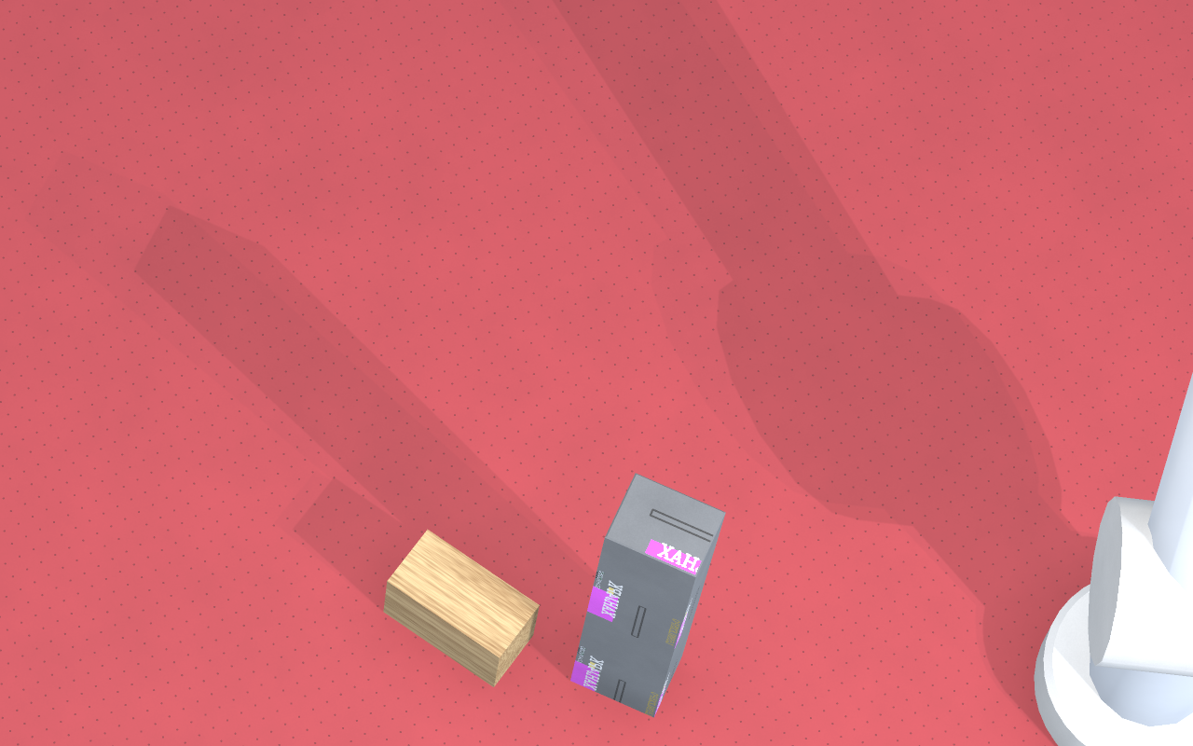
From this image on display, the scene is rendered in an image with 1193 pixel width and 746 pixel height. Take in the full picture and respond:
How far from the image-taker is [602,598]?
2.098 meters

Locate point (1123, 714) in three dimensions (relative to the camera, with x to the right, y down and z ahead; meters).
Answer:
(0.277, 0.179, 2.191)

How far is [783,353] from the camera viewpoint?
7.562 ft

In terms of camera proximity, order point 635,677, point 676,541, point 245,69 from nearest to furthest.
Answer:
1. point 676,541
2. point 635,677
3. point 245,69

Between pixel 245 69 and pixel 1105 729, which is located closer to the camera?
pixel 1105 729

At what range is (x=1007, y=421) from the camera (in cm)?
230.0

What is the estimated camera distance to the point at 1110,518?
83.14 inches

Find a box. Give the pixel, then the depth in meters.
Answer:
(646,594), 2.071 meters

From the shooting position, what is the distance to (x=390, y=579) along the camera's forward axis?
2.181 m

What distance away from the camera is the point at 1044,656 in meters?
2.210

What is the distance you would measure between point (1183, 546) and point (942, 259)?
0.337 meters

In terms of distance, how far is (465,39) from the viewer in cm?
236.9

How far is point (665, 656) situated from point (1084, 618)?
0.241m

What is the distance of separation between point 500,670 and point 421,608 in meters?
0.054

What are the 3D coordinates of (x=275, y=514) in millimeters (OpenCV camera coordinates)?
(-172, 76, 2238)

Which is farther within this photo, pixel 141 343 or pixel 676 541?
pixel 141 343

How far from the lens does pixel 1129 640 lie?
6.804 feet

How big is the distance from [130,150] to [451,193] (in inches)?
7.08
